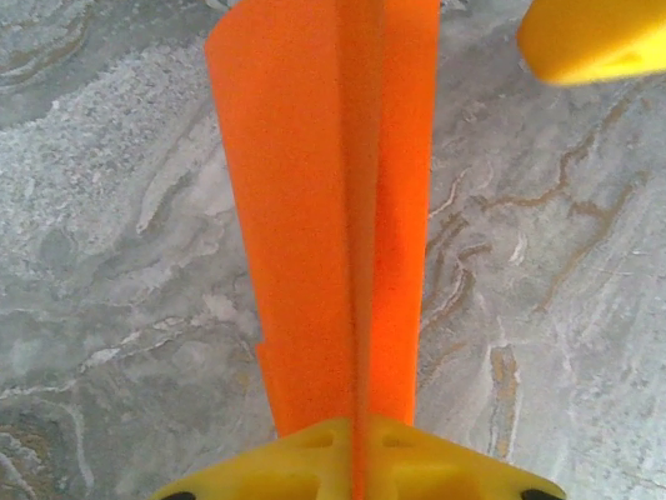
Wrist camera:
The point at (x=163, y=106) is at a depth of 0.151 metres.
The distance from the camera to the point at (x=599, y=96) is 0.133 metres.
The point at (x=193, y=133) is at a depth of 0.146 metres.
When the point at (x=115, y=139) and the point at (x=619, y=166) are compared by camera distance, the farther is the point at (x=115, y=139).
